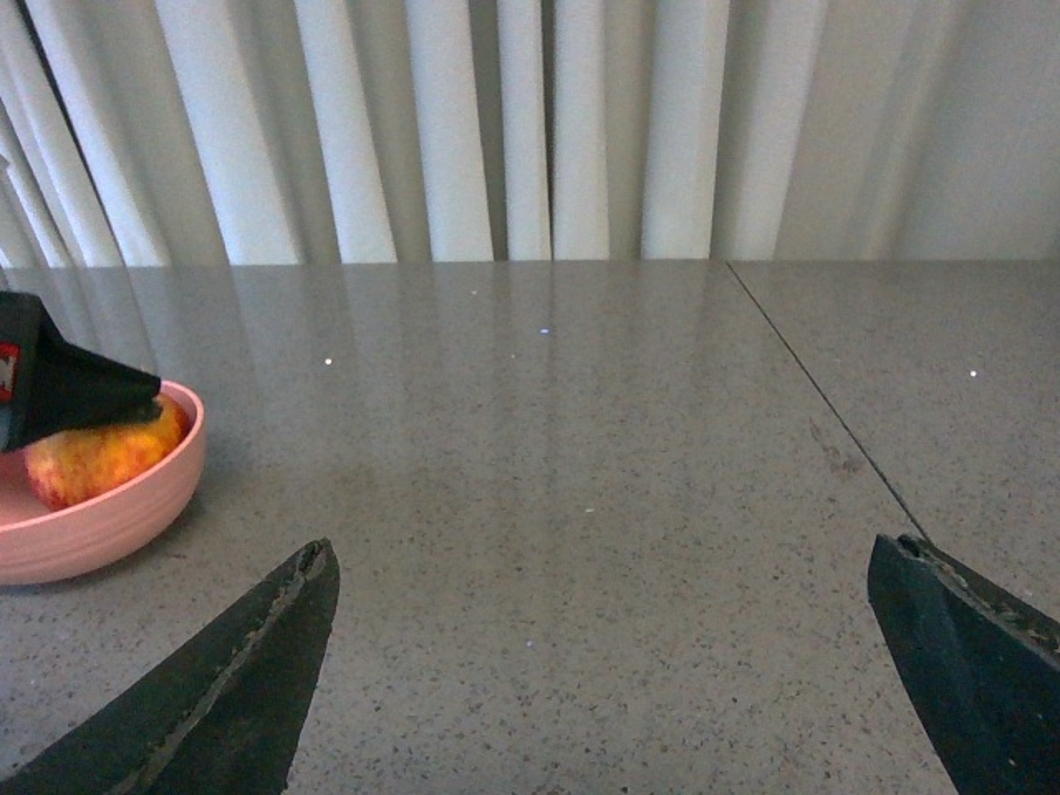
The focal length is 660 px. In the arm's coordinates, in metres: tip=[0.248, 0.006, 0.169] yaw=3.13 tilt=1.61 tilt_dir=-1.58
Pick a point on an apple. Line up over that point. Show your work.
Apple: at (75, 464)
Spot straight below the gripper: below the picture
Gap right in the picture ≈ -0.222 m
Gap up in the picture ≈ 0.175 m
Picture right, in the arm's axes = (cos(yaw), sin(yaw)) = (cos(3.13), sin(3.13)) = (-1.000, 0.012)
Picture up, in the arm's axes = (-sin(yaw), cos(yaw)) = (-0.012, -1.000)
Move = gap right · picture right + gap up · picture up = -0.222 · (-1.000, 0.012) + 0.175 · (-0.012, -1.000) = (0.220, -0.178) m
New position = tip + move = (0.248, 0.006) + (0.220, -0.178) = (0.468, -0.172) m
Distance to move = √(0.220² + (-0.178)²) = 0.283 m
Lined up before the move (within 0.02 m)? 0.283 ≥ 0.02, so no
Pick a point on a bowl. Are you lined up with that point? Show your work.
Bowl: at (45, 545)
Spot straight below the gripper: below the picture
Gap right in the picture ≈ -0.213 m
Gap up in the picture ≈ 0.133 m
Picture right, in the arm's axes = (cos(yaw), sin(yaw)) = (cos(3.13), sin(3.13)) = (-1.000, 0.012)
Picture up, in the arm's axes = (-sin(yaw), cos(yaw)) = (-0.012, -1.000)
Move = gap right · picture right + gap up · picture up = -0.213 · (-1.000, 0.012) + 0.133 · (-0.012, -1.000) = (0.211, -0.136) m
New position = tip + move = (0.248, 0.006) + (0.211, -0.136) = (0.459, -0.130) m
Distance to move = √(0.211² + (-0.136)²) = 0.251 m
Lined up (within 0.02 m)? 0.251 ≥ 0.02, so no
